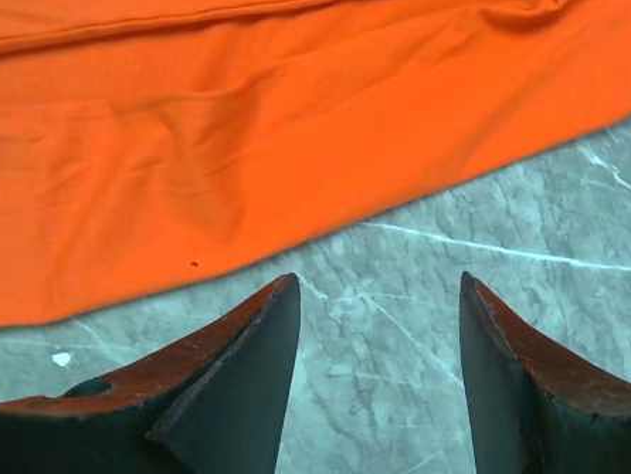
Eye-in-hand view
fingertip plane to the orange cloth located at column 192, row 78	14 centimetres
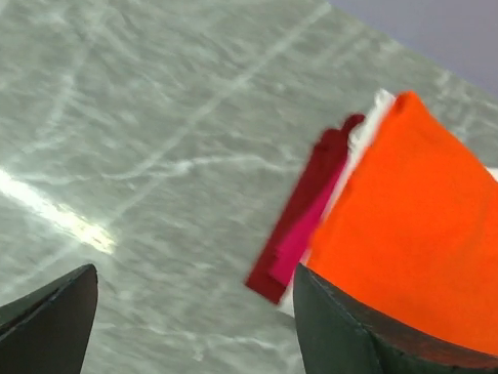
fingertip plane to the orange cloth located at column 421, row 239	12 centimetres
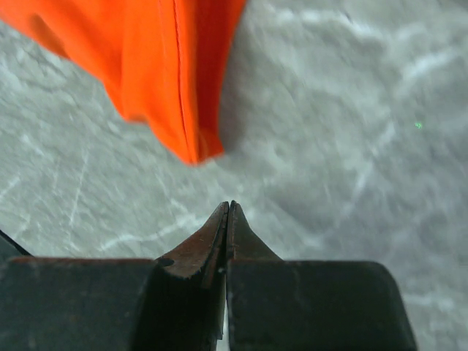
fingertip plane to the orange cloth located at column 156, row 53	5 centimetres
